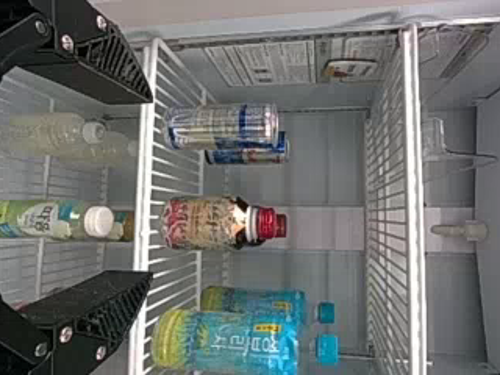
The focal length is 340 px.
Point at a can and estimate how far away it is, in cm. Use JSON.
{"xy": [230, 127], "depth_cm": 38.7}
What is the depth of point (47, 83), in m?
0.545
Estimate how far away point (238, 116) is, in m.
0.387
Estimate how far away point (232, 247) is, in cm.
39.6
